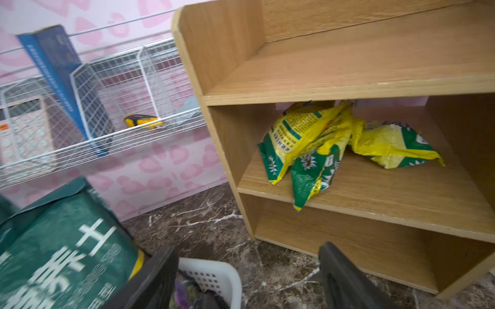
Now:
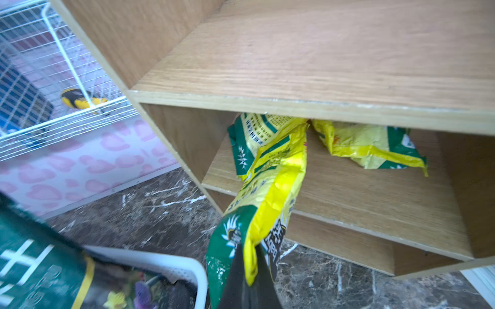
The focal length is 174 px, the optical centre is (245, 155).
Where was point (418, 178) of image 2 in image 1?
[439, 176]
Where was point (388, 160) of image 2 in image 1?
[406, 156]
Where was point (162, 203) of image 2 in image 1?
[187, 223]
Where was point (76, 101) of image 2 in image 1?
[139, 120]
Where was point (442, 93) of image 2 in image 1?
[434, 72]
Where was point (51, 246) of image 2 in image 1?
[114, 228]
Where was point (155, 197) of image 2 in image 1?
[180, 217]
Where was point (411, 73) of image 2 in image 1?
[411, 66]
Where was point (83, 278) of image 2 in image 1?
[136, 261]
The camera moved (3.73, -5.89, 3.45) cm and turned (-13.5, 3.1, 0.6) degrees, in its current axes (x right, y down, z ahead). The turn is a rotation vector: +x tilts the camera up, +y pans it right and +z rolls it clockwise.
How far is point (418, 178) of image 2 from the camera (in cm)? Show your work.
In image 1: (439, 176)
Lens distortion: small
With the camera's turn undone = (439, 176) rotated by (13.5, -3.1, -0.6) degrees = (419, 133)
Disparity in y = 133 - 178 = -45 px
Pixels from centre = 133 - 155 = -22 px
Depth = (focal length × move down - pixels from centre × move ahead) / disparity = (174 × (-5.89) - (-22) × 3.45) / (-45) = (-1024.86 - (-75.9)) / (-45) = -948.96 / (-45) = 21.1 cm
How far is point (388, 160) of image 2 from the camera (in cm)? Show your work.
In image 1: (406, 156)
Lens distortion: small
With the camera's turn undone = (406, 156) rotated by (13.5, -3.1, -0.6) degrees = (393, 114)
Disparity in y = 114 - 160 = -46 px
Pixels from centre = 114 - 155 = -41 px
Depth = (focal length × move down - pixels from centre × move ahead) / disparity = (174 × (-5.89) - (-41) × 3.45) / (-46) = (-1024.86 - (-141.45)) / (-46) = -883.41 / (-46) = 19.2 cm
